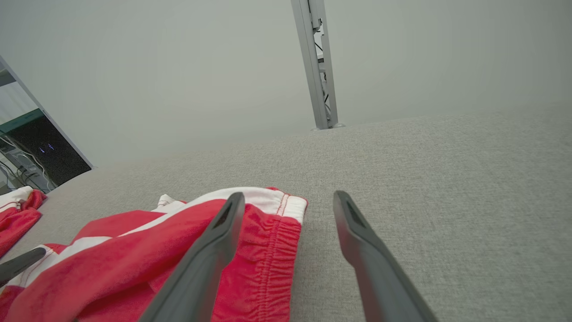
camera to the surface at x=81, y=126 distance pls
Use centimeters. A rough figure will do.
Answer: 79cm.
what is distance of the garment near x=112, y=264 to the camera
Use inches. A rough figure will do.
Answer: 5in.
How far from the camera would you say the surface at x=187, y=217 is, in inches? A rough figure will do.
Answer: 5in.
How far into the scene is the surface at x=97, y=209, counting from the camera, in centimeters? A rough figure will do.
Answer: 32cm.
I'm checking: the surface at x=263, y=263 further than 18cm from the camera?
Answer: No.
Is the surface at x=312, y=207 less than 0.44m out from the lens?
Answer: Yes.
